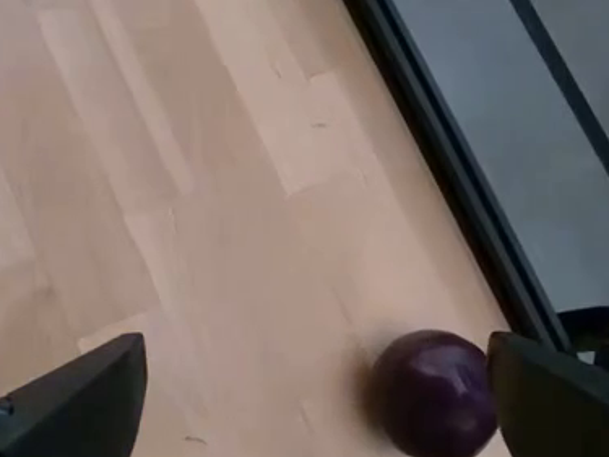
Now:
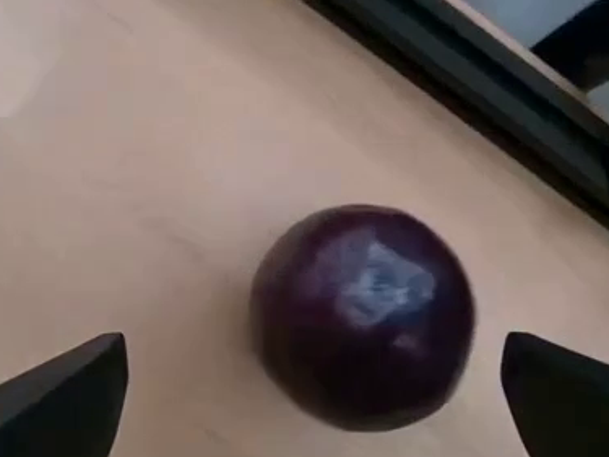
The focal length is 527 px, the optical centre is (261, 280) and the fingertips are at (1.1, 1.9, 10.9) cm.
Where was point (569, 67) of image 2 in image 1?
[572, 332]
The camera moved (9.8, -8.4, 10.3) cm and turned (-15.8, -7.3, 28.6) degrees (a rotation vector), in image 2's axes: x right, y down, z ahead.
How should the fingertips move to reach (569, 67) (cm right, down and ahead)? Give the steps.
Same point in image 1: (572, 332)
Lens distortion: small
With the camera's turn undone = (572, 332) rotated by (15.8, 7.3, -28.6) degrees = (635, -9)
Disparity in y = -9 - 67 = -76 px
Pixels from centre = -9 - 280 = -289 px
Depth = (focal length · move down - pixels from centre · move ahead) / disparity = (527 · (-8.4) - (-289) · 10.3) / (-76) = (-4426.8 - (-2976.7)) / (-76) = -1450.1 / (-76) = 19.1 cm
Right of the camera ≈ 11.3 cm
Down from the camera ≈ -7.8 cm
Offset = (right, down, depth) - fingertips = (11.3, -7.8, 19.1) - (1.1, 1.9, 10.9) = (10.2, -9.7, 8.2) cm
Would the fingertips close on that exact spot? no
